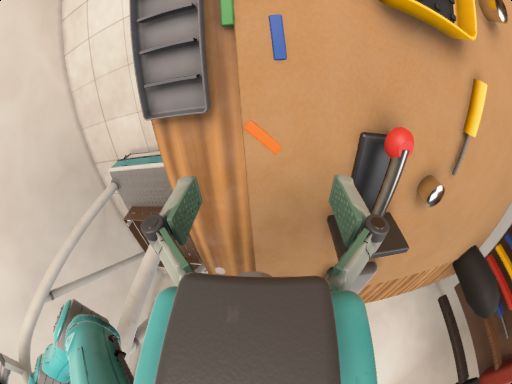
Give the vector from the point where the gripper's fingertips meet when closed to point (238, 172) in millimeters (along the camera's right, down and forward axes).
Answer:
(-29, -23, 111)

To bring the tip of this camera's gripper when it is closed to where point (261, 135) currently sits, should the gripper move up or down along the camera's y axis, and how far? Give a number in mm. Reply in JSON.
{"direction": "up", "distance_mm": 60}

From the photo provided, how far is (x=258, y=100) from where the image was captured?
18.5 cm

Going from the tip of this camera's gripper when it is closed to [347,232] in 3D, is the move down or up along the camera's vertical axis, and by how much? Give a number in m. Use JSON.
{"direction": "down", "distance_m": 0.026}

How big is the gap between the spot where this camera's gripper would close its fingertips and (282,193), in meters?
0.125

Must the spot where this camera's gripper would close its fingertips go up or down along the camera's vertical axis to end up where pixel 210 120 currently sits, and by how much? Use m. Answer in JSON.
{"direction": "up", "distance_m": 0.079}

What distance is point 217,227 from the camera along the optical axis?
1.033ft

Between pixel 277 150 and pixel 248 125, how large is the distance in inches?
1.75

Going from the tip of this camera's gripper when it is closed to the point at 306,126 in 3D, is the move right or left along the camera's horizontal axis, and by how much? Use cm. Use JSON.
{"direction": "right", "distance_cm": 5.0}

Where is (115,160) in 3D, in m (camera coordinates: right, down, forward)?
(-1.019, -0.229, 1.124)

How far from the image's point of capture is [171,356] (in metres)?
0.022

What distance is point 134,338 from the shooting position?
0.355m

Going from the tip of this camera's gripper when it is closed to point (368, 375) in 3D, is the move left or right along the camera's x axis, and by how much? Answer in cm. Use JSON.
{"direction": "right", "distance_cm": 2.3}

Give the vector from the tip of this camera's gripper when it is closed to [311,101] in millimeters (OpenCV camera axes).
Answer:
(52, -93, 46)

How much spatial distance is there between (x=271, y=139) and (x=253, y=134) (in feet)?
0.069

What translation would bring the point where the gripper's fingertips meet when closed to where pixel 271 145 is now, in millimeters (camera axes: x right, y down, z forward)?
(11, -50, 78)

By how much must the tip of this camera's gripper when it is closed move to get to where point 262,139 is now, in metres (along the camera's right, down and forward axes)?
(0.001, -0.056, 0.074)

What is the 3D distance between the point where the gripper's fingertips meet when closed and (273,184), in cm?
11.5

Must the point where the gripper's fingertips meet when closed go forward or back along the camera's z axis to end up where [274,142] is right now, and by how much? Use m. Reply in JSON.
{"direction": "forward", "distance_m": 0.076}
